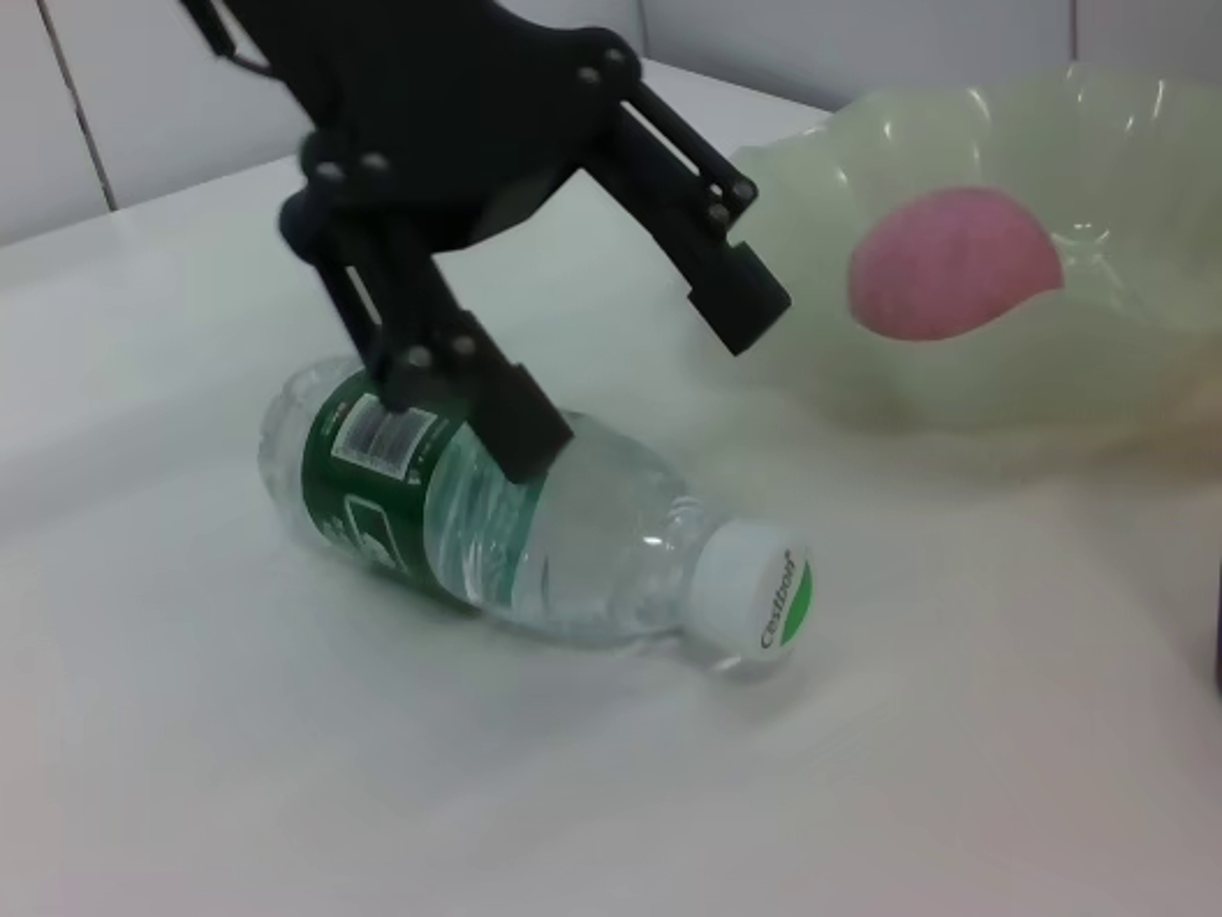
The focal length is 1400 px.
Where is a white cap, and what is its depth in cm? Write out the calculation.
Location: (751, 587)
Edges: (728, 654), (775, 526)
Apparent size = √((775 − 728)² + (654 − 526)²) = 136 px
Real size ≈ 3.4 cm
Depth = focal length × real size ÷ apparent size = 1400 × 3.4 ÷ 136 = 35.0 cm
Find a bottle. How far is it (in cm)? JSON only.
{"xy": [602, 552], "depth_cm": 35.8}
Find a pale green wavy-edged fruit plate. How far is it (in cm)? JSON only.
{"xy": [1112, 153], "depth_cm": 53.0}
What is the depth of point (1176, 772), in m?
0.308
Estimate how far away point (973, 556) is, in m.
0.388
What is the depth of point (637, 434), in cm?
48.2
